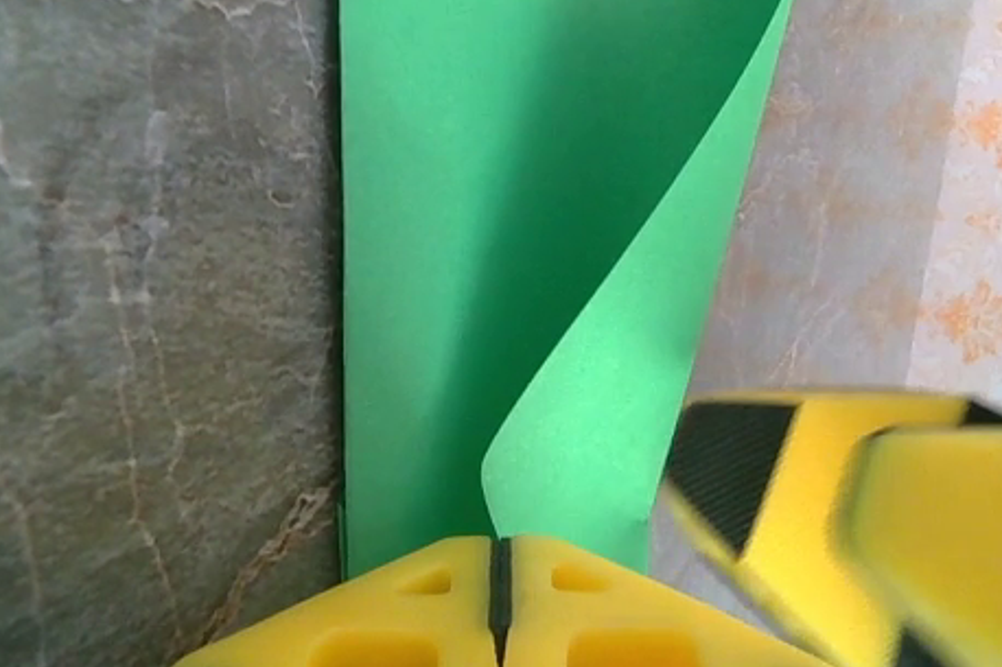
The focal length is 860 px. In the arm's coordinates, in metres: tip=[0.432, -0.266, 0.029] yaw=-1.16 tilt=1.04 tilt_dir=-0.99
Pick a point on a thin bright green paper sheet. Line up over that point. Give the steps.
Thin bright green paper sheet: pixel (550, 130)
Going straight down, the gripper lands at: (391, 540)
Gap right in the image: about 0.023 m
Gap up in the image: about 0.046 m
Image right, in the arm's axes = (cos(yaw), sin(yaw)) = (cos(-1.16), sin(-1.16)) = (0.399, -0.917)
Image up, in the arm's axes = (-sin(yaw), cos(yaw)) = (0.917, 0.399)
Move = gap right * image right + gap up * image up = 0.023 * (0.399, -0.917) + 0.046 * (0.917, 0.399) = (0.051, -0.003) m
Target = tip + move = (0.432, -0.266) + (0.051, -0.003) = (0.483, -0.269) m
Distance to move = sqrt(0.051^2 + (-0.003)^2) = 0.051 m
Already lined up (within 0.02 m)? 0.051 >= 0.02, so no
